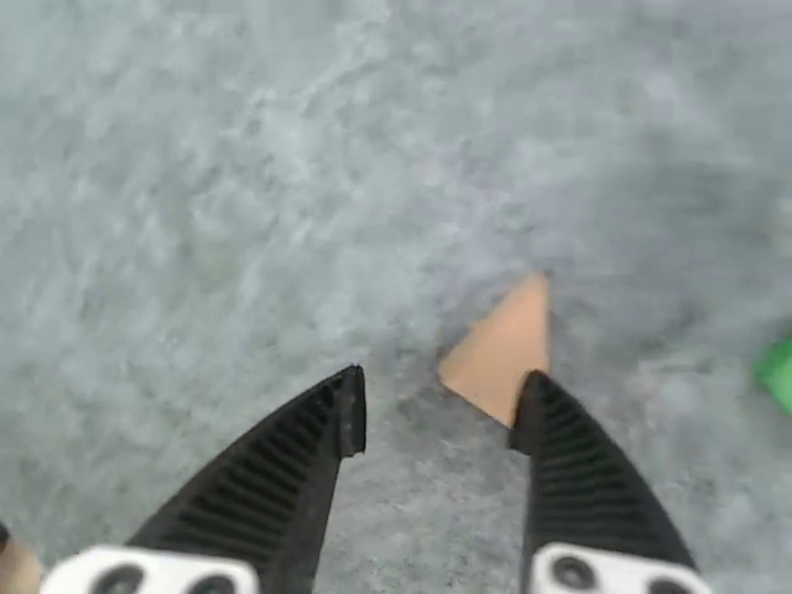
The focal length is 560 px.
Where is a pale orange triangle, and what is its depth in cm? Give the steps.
Pixel: (501, 348)
Opposite edges: (469, 401), (549, 290)
Size in pixels = sqrt((549 - 469)^2 + (401 - 290)^2) = 137 px
Physical size: about 3.5 cm
Distance = focal length * physical size / size in pixels = 560 * 3.5 / 137 = 14.3 cm
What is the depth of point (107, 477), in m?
0.143
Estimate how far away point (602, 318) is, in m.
0.141
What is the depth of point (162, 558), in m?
0.073
